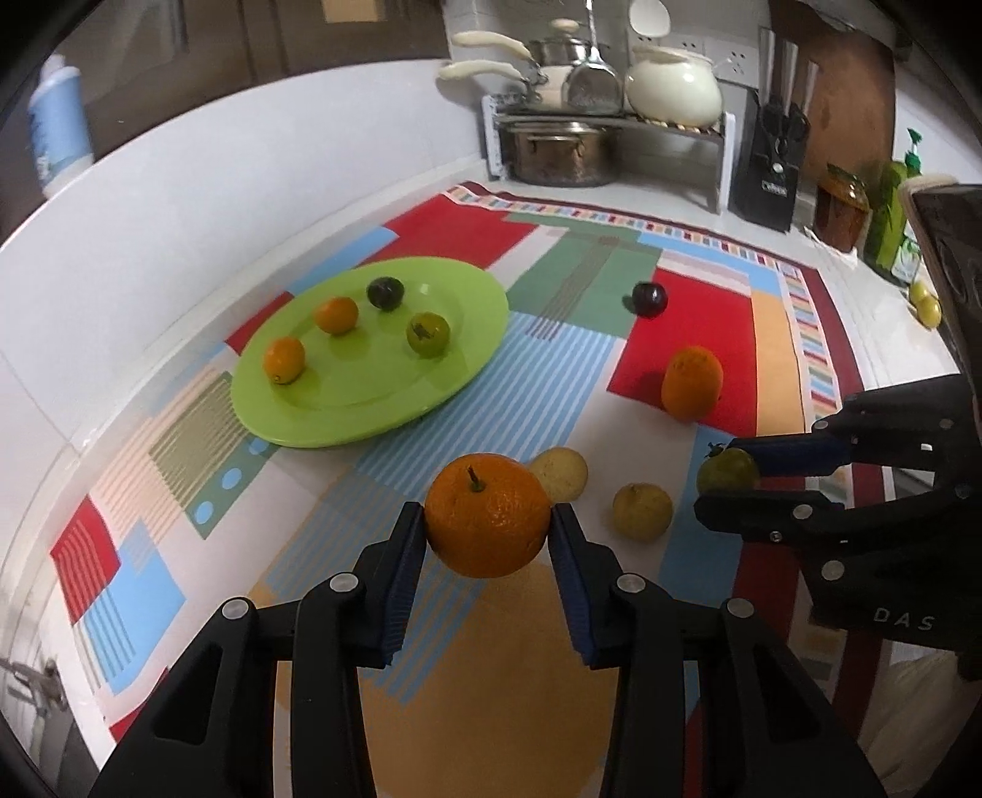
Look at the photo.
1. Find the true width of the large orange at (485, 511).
3.9 centimeters
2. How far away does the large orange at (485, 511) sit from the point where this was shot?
10.5 centimeters
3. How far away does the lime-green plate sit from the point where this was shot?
24.2 centimeters
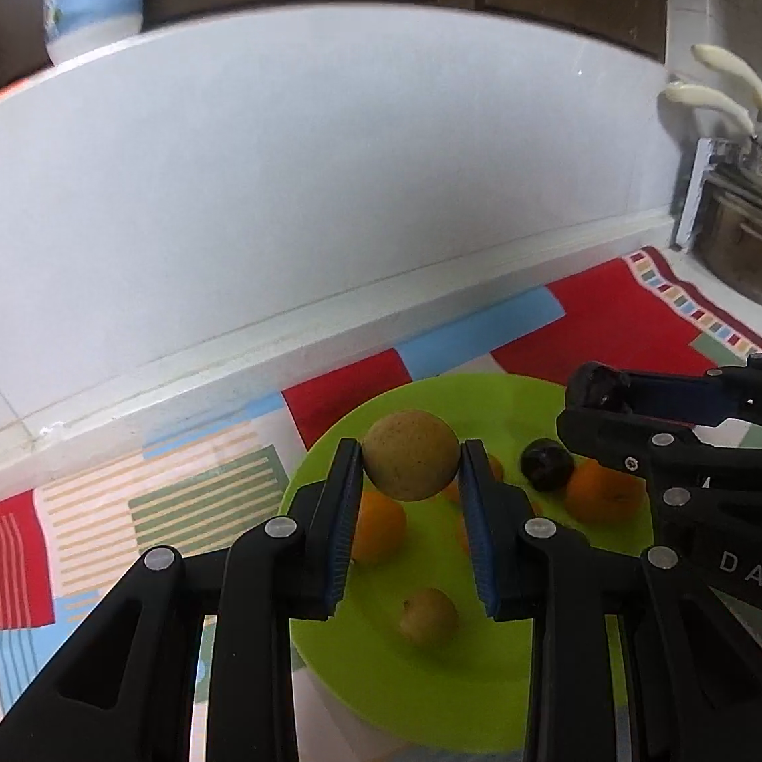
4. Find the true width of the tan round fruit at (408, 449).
2.6 centimeters
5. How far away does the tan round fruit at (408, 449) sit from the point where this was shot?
10.5 centimeters
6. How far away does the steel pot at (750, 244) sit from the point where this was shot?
34.8 centimeters
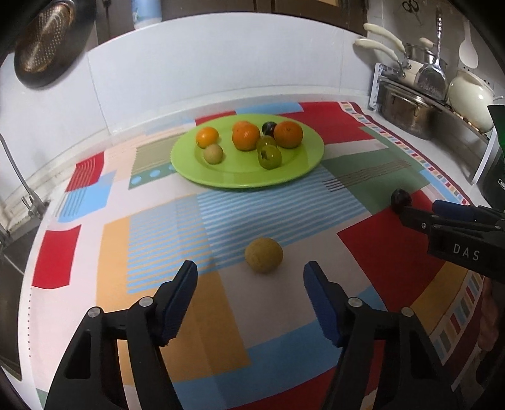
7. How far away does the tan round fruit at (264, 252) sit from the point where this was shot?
13.6 centimeters
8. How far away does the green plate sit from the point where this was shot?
23.3 centimeters
